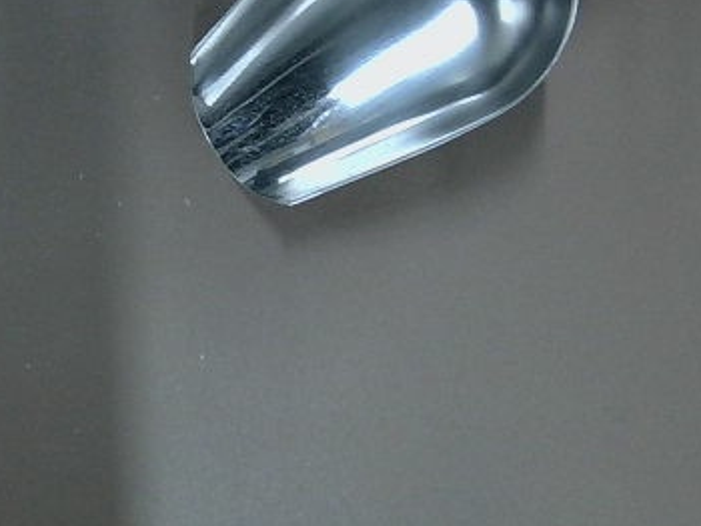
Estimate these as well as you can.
Say whether the spot at pixel (x=461, y=439) is located less than 70 cm from the camera that shot this. Return a boolean. True
Guess how far the spot at pixel (x=137, y=107) is from the lens. In centimeters, please. Roughly 36.4 cm
Estimate the distance that separates the spot at pixel (x=47, y=17) and the scoop near (x=395, y=25). In centimeters, please. Roughly 13.8 cm
depth of the spot at pixel (x=653, y=163)
In centimeters, please. Roughly 38.3 cm
What's the depth of the scoop near (x=395, y=25) in this frame in centimeters? Roughly 34.8 cm
